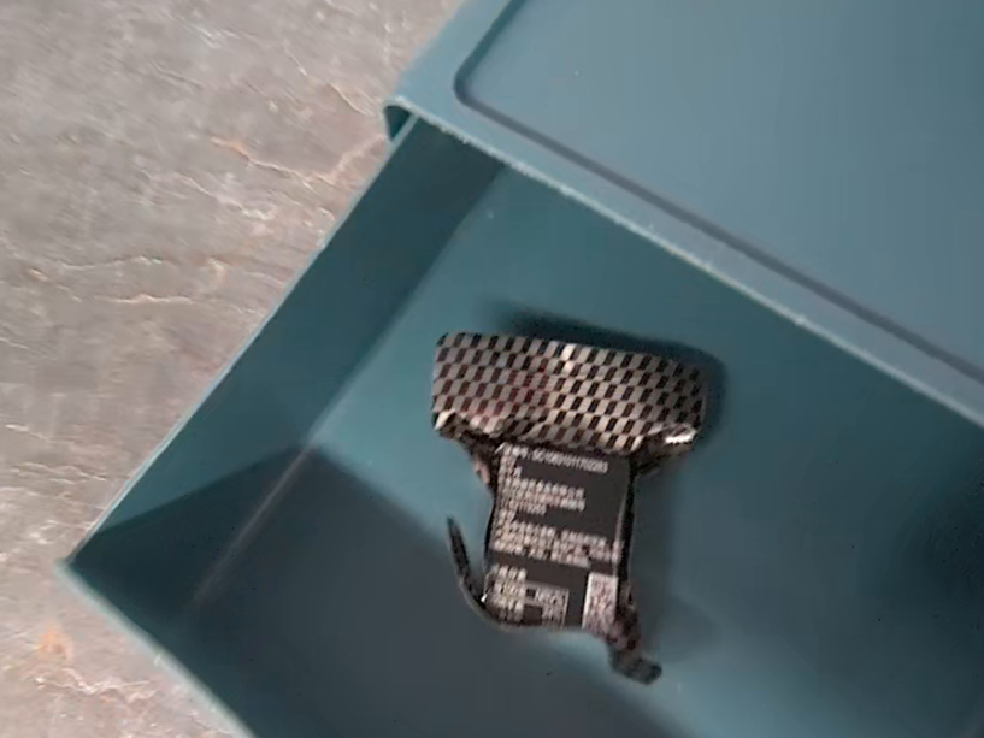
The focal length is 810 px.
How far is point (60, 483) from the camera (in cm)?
41.7
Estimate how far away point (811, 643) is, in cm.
19.9
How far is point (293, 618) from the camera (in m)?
0.223
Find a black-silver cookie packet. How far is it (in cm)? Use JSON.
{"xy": [565, 421], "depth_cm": 20.9}
